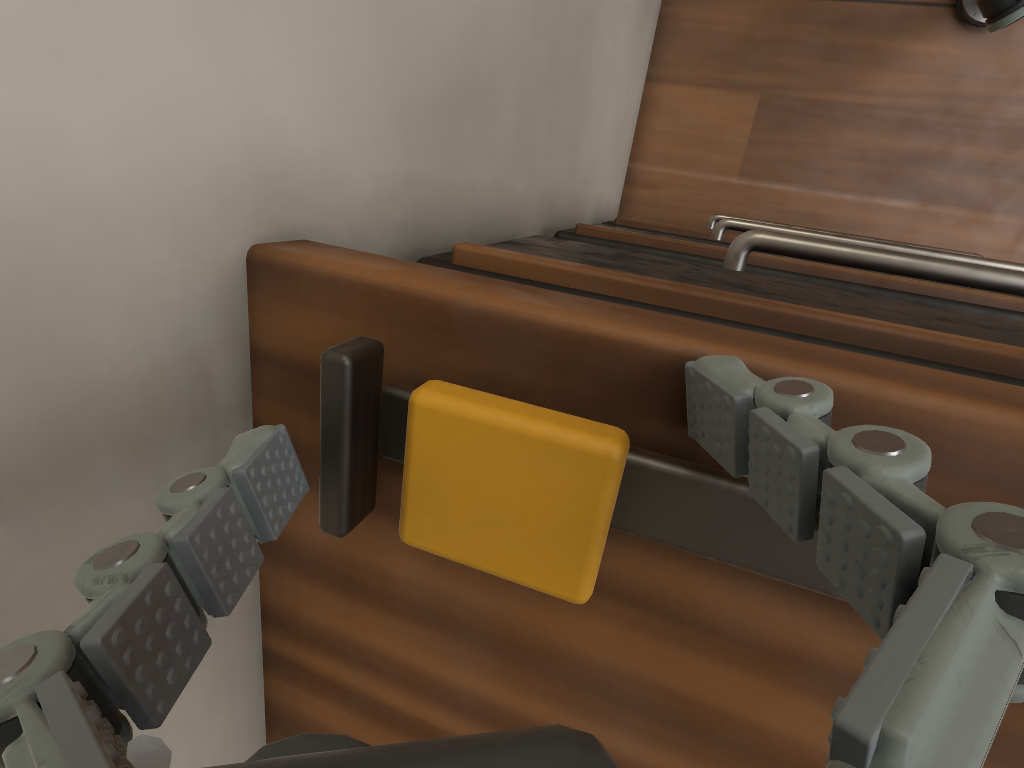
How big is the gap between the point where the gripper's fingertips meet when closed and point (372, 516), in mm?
79

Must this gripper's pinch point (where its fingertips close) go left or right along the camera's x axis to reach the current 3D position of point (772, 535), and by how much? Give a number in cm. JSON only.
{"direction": "right", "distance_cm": 7.3}

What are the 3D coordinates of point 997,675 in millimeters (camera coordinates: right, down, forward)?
(56, 33, 61)

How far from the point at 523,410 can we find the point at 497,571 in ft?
0.153

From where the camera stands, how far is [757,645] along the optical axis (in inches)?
6.48

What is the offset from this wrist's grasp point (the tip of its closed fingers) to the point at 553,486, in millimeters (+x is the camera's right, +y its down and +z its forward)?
(14, 14, -19)

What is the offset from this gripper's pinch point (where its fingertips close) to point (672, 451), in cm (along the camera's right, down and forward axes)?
(5.1, 0.8, 0.5)

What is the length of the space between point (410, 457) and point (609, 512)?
54mm

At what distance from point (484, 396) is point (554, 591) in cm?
5.5

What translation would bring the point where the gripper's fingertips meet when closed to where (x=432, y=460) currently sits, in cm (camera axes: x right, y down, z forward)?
(-1.7, 0.9, -0.9)

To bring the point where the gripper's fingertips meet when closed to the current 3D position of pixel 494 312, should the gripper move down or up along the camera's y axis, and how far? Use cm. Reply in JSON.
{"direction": "up", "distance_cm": 3.3}

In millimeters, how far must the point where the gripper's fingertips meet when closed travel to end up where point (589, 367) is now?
32

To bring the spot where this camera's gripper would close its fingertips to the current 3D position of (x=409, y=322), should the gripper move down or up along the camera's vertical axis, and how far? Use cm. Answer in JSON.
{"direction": "up", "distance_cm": 3.1}

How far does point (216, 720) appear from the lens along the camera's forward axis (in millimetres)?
227

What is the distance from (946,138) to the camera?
848mm

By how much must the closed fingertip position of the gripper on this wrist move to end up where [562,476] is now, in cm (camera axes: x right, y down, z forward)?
(1.7, 1.1, -2.0)

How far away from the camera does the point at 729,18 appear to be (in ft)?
2.916

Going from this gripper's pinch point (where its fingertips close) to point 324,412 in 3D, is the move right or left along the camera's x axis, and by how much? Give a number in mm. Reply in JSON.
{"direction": "left", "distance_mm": 47}

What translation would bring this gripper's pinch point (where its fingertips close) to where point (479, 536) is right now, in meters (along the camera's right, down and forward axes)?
(-0.005, 0.030, -0.007)

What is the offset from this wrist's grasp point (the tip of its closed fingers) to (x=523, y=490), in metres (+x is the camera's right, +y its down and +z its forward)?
(0.007, 0.016, -0.015)
